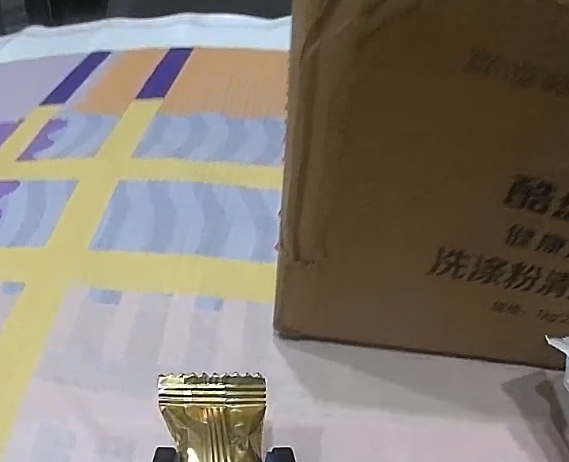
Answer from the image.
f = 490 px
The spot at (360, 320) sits 0.185 m from the camera.
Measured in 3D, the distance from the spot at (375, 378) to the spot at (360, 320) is 0.026 m.
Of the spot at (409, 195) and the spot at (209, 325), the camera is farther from the spot at (209, 325).
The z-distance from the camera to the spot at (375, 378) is 0.188 m.
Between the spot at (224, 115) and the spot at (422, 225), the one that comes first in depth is the spot at (422, 225).
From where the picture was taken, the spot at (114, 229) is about 0.246 m away.
